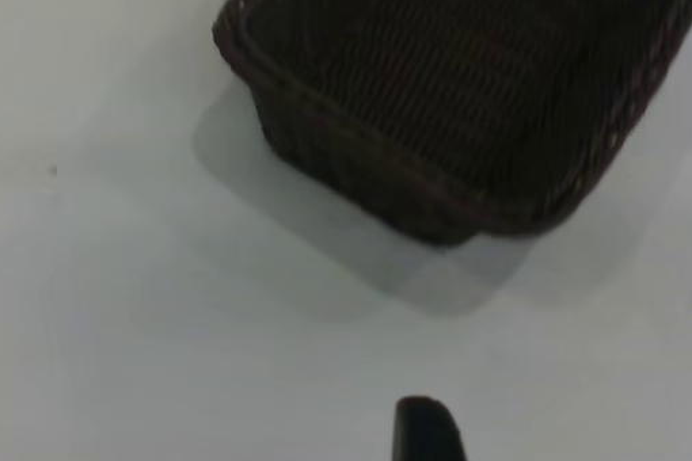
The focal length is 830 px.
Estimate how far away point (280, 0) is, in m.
0.43
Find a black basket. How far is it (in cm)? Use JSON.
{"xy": [451, 82], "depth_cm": 50.8}
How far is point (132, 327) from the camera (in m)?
0.45
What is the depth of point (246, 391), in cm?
43.8
